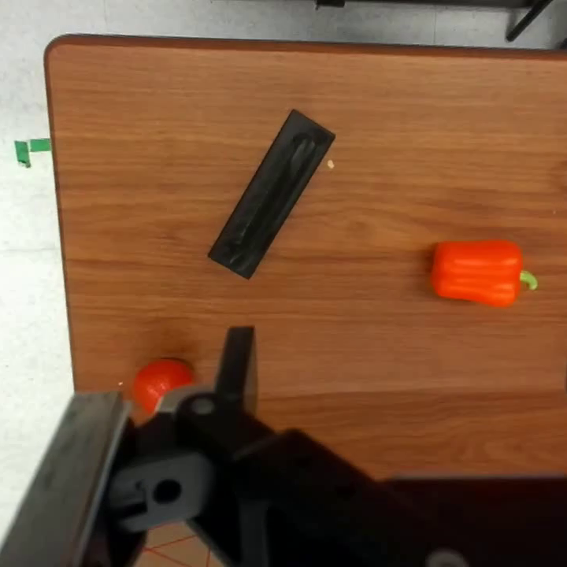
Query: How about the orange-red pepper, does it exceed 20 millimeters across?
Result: yes
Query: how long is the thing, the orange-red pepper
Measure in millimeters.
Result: 63 millimeters
